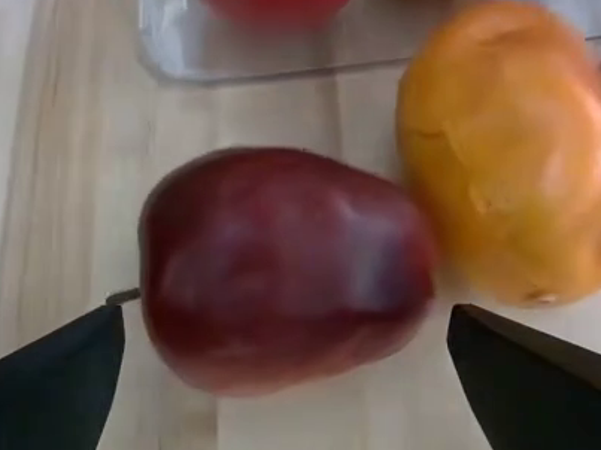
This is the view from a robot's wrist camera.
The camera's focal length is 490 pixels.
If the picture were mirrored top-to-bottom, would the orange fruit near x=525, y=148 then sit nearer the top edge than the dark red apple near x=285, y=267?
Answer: No.
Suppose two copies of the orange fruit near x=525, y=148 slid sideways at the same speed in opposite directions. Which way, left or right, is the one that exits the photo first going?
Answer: Right.
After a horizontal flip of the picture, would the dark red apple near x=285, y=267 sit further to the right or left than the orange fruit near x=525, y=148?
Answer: Right.
